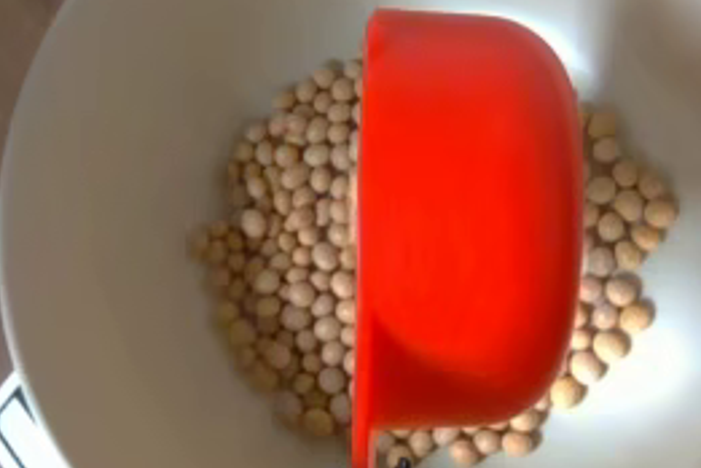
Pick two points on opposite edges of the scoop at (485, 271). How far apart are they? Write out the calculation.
True span ≈ 2.7 cm
Opposite edges: (357, 270), (577, 273)
Span in the image = √((577 − 357)² + (273 − 270)²) = 220 px
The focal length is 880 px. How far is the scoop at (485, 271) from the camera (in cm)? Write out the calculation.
Distance = focal length × true span ÷ span in the image = 880 × 2.7 ÷ 220 = 10.8 cm
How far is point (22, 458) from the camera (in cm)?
27.5
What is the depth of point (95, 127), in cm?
20.6
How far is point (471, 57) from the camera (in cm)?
10.9
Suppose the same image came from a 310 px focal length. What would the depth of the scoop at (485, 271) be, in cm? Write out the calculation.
Distance = focal length × true span ÷ span in the image = 310 × 2.7 ÷ 220 = 3.8 cm
